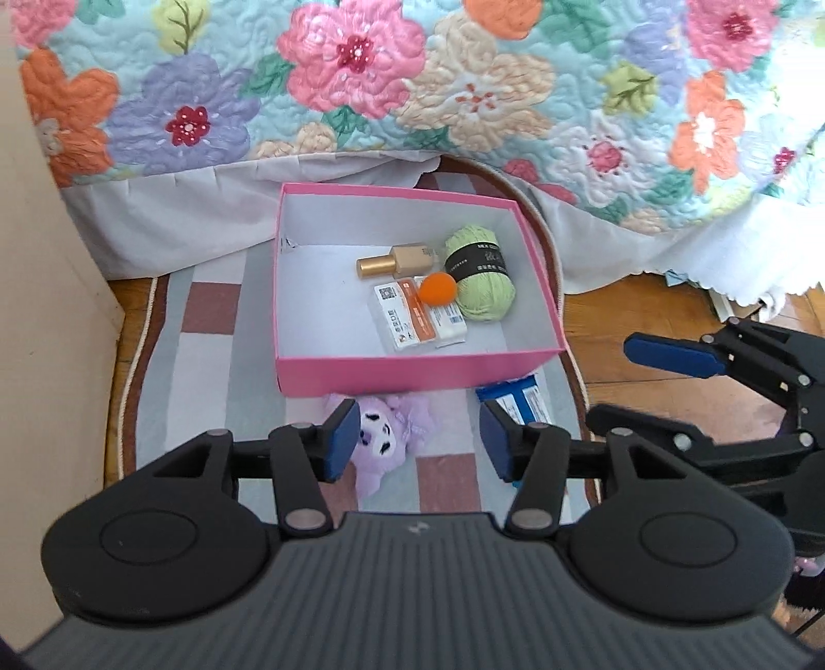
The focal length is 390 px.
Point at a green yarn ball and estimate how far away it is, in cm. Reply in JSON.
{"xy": [488, 294], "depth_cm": 44.1}
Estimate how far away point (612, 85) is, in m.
0.29
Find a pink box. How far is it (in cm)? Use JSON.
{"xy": [328, 340], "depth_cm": 42.9}
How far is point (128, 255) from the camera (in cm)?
35.6
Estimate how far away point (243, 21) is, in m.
0.26
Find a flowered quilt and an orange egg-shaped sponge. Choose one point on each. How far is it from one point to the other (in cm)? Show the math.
Flowered quilt: pixel (651, 115), depth ≈ 30.0 cm
Orange egg-shaped sponge: pixel (436, 291), depth ≈ 43.8 cm
Gap across the image ≈ 28.2 cm
Depth gap = 43.8 − 30.0 = 13.8 cm
Total distance = √(gap across the image² + depth gap²) = √(28.2² + 13.8²) = 31.4 cm
